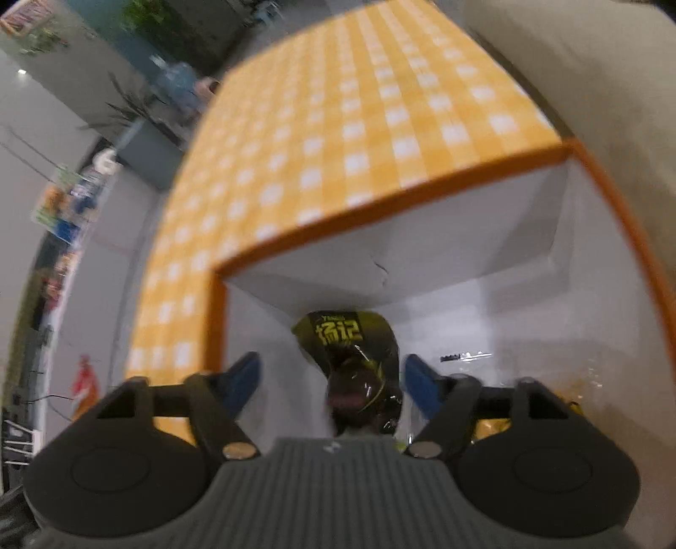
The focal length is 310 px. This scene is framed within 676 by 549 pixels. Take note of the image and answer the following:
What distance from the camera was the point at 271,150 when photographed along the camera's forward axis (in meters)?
0.409

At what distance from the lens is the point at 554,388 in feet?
0.520

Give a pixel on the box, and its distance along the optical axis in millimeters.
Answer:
(382, 206), 143 millimeters

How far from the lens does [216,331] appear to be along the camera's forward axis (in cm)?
16.3

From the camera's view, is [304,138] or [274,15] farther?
[274,15]

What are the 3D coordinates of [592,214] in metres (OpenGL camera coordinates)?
(0.122, 0.032, -0.110)

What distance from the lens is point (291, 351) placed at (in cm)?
22.4

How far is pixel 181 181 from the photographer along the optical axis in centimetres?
51.4

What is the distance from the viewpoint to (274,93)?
501 millimetres

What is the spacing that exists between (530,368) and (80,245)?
1612mm

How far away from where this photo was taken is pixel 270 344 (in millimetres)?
204

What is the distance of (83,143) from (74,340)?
1156 mm

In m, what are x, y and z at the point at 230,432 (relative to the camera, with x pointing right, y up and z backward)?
(-0.023, -0.033, -0.062)

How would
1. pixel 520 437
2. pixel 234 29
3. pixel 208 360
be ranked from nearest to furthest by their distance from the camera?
pixel 520 437 < pixel 208 360 < pixel 234 29

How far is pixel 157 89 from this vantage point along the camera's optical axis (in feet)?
5.885

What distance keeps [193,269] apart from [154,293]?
8.8 centimetres

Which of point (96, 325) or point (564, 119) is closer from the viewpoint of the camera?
point (564, 119)

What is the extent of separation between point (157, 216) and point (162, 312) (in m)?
1.296
